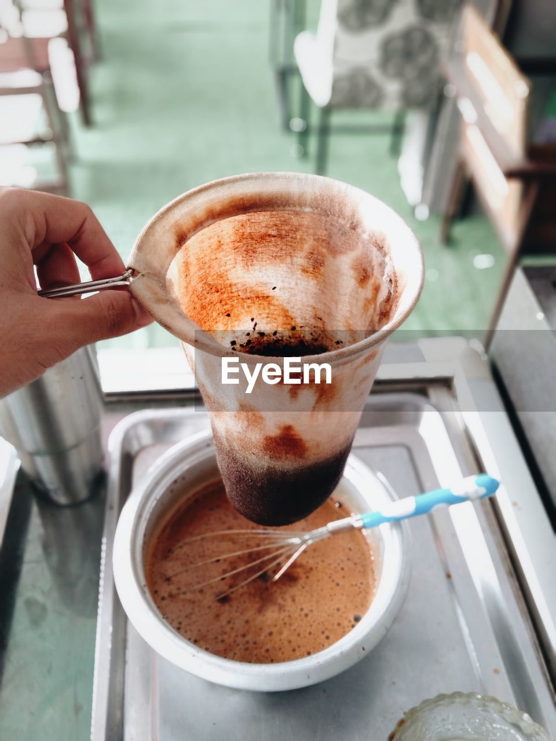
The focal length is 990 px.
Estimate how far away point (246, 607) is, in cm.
56.6
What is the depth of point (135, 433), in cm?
66.5
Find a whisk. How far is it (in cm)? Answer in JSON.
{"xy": [302, 540], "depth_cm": 58.4}
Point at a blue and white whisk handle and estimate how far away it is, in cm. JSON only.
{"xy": [433, 500], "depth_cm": 57.2}
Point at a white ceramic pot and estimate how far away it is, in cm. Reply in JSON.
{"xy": [227, 671], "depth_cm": 50.1}
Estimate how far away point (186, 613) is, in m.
0.561
